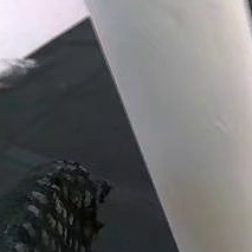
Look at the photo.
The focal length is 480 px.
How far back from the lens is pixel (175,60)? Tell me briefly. Pixel (175,60) appears at a camera distance of 11.2 cm.
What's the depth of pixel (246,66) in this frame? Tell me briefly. Seen from the camera, pixel (246,66) lies at a depth of 11.8 cm.
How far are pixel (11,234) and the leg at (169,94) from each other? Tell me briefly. The 3D distance between pixel (11,234) and the leg at (169,94) comes to 5.8 cm.
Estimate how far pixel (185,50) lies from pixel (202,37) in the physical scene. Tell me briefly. The direct distance between pixel (202,37) and pixel (185,50) works out to 0.5 cm.
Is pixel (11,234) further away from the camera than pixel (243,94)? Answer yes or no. No.
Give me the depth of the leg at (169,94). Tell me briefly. The estimated depth of the leg at (169,94) from the camera is 11.5 cm.
